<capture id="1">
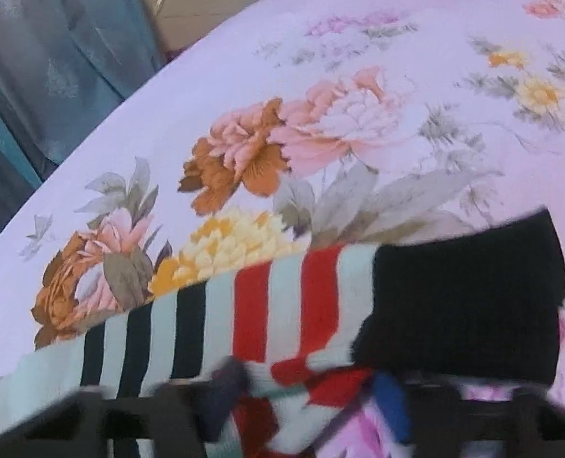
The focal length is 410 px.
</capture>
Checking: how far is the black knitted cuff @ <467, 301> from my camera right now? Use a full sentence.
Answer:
The distance from the camera to the black knitted cuff @ <467, 301> is 136 mm.
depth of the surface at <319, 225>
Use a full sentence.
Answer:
The distance between the camera and the surface at <319, 225> comes out to 208 mm.
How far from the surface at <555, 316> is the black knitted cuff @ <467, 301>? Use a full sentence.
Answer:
The real-world distance between the black knitted cuff @ <467, 301> and the surface at <555, 316> is approximately 34 mm.
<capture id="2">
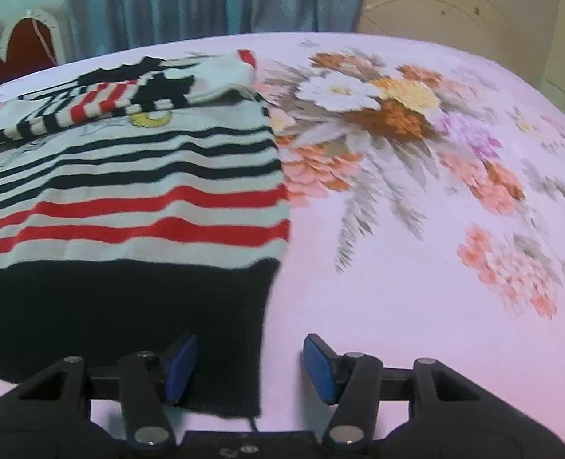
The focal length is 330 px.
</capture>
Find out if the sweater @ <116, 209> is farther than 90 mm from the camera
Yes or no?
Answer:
yes
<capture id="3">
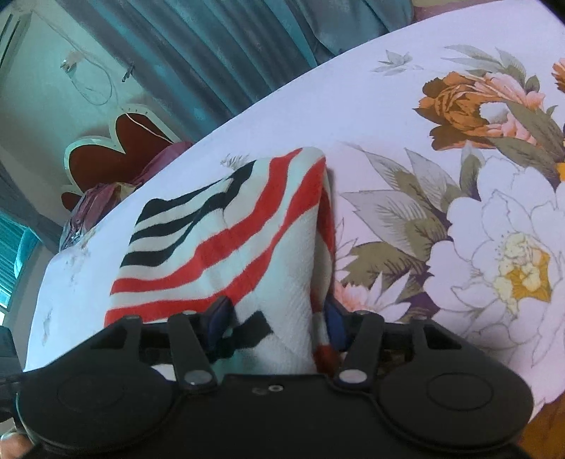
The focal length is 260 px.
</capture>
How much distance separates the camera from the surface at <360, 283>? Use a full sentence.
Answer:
The scene depth at the surface at <360, 283> is 142 mm.
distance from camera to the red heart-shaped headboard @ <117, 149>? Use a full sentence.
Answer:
The distance between the lens and the red heart-shaped headboard @ <117, 149> is 1447 mm.
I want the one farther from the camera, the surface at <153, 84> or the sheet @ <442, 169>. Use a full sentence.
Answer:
Of the surface at <153, 84> and the sheet @ <442, 169>, the more remote from the camera is the surface at <153, 84>.
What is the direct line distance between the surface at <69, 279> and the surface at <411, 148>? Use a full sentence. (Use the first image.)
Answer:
In the real scene, the surface at <69, 279> and the surface at <411, 148> are separated by 253 mm, point to point.
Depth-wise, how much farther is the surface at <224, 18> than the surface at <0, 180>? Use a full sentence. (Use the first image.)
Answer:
The offset in depth of the surface at <224, 18> relative to the surface at <0, 180> is 267 mm.
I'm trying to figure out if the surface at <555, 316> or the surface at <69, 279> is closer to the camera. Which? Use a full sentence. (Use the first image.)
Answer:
Of the two, the surface at <555, 316> and the surface at <69, 279>, the one nearest the camera is the surface at <555, 316>.
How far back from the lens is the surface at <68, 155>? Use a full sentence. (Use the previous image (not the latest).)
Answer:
The surface at <68, 155> sits 275 mm from the camera.
